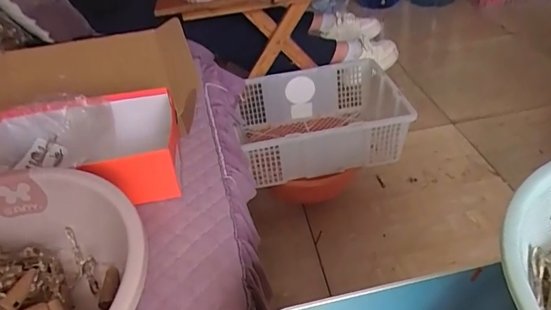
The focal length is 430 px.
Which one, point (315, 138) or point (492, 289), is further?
point (315, 138)

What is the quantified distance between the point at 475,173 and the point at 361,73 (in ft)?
1.484

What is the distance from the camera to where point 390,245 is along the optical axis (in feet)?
3.705

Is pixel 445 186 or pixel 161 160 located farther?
pixel 445 186

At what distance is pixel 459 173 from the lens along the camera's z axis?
4.175ft

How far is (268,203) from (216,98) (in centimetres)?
35.6

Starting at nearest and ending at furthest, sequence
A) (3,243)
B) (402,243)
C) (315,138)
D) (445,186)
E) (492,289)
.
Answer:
(492,289), (3,243), (315,138), (402,243), (445,186)

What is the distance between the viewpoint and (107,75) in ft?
3.478

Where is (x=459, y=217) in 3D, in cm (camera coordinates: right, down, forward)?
(50.4, 17.2, 117.9)

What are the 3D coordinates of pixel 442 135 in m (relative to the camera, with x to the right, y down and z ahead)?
(0.533, -0.062, 1.377)

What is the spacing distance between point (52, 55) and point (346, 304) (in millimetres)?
802

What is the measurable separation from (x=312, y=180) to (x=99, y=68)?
0.594 meters

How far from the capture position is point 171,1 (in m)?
1.054

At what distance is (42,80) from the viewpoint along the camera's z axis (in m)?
0.955

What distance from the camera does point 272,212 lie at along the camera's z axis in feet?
3.925

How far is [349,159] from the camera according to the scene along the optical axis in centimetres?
110.4

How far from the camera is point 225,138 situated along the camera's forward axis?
851 millimetres

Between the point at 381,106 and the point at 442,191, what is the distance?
319mm

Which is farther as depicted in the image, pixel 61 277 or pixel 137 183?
pixel 137 183

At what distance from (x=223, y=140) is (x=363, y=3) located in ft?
4.870

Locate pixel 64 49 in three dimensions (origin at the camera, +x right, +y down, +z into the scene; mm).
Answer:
(-441, -221, 901)

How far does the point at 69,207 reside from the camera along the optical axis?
57.7 cm

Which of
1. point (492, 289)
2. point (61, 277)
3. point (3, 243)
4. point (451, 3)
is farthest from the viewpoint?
point (451, 3)
